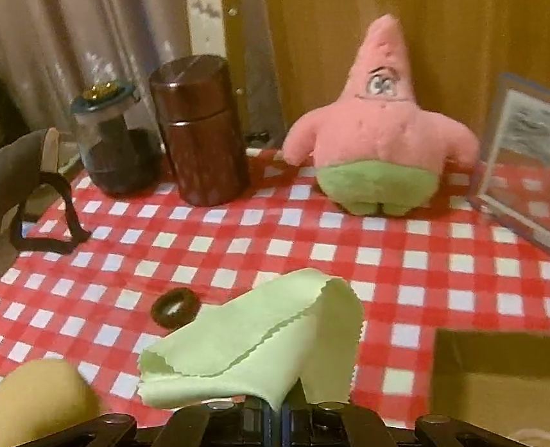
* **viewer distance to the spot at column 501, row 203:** 21.4 in
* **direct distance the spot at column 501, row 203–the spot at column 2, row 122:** 94.7 in
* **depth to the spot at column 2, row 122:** 85.8 in
